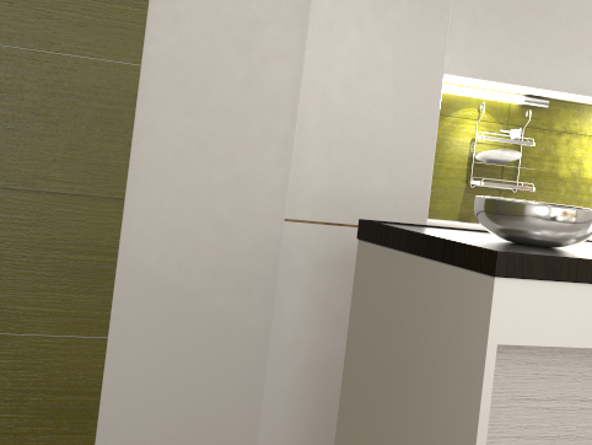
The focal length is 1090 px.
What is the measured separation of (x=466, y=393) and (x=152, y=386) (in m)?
1.36

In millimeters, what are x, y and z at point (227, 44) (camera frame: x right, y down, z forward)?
(-217, -563, 3427)

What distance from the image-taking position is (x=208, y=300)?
350 cm

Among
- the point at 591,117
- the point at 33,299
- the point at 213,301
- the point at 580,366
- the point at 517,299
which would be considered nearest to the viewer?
the point at 517,299

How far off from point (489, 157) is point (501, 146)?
6.7 inches

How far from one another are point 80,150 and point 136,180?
20cm

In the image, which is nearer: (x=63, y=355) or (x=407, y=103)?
(x=63, y=355)

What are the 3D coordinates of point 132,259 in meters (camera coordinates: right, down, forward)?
(-0.50, 0.11, 3.39)

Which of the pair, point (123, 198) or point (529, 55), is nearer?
point (123, 198)

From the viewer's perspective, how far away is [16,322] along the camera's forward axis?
129 inches

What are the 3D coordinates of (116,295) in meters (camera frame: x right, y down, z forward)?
(-0.55, 0.22, 3.38)

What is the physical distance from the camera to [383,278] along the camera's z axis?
9.05ft

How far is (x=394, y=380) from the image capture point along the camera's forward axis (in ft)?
8.75

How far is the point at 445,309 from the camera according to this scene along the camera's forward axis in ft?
8.14

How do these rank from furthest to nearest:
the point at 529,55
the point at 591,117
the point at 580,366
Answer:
the point at 591,117
the point at 529,55
the point at 580,366

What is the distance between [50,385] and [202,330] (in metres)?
0.49

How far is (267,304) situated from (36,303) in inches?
29.1

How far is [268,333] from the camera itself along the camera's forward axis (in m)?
3.59

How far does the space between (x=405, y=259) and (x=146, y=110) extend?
1.09 m

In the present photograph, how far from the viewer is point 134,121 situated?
11.0 ft

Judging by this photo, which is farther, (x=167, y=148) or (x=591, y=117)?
(x=591, y=117)

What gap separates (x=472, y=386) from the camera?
7.74ft

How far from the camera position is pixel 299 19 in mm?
3512
